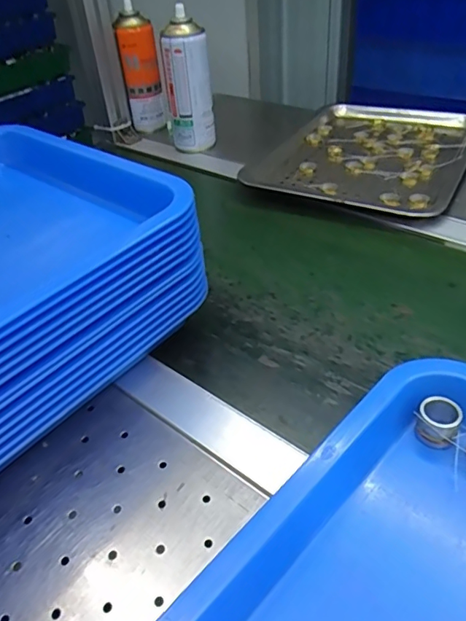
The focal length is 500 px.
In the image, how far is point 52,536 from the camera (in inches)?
11.80

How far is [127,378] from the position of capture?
395 mm

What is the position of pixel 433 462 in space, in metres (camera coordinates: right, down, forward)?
(0.125, 0.095, 0.311)

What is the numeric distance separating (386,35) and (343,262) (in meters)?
1.485

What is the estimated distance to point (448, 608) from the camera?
0.825ft

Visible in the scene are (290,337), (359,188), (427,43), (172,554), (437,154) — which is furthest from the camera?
(427,43)

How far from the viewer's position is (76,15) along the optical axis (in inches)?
26.82

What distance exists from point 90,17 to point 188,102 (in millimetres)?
178

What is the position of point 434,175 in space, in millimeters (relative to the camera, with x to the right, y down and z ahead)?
(249, -167, 618)

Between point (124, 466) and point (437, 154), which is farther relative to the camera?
point (437, 154)

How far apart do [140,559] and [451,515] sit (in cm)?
18.1

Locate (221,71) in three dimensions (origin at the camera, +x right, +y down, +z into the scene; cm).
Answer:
(-3.8, -77.8, 162.8)

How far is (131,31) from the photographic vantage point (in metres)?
0.718

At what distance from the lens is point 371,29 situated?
1667mm

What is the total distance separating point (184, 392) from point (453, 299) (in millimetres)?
252

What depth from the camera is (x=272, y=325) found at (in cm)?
43.6

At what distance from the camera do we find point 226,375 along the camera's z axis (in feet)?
1.287

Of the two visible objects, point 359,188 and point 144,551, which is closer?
point 144,551

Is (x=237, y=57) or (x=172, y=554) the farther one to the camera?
(x=237, y=57)

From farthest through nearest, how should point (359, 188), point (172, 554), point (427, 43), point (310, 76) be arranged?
point (310, 76), point (427, 43), point (359, 188), point (172, 554)

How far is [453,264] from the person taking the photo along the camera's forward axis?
0.482 m

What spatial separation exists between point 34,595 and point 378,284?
36.0cm

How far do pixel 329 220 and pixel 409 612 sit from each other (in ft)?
1.318
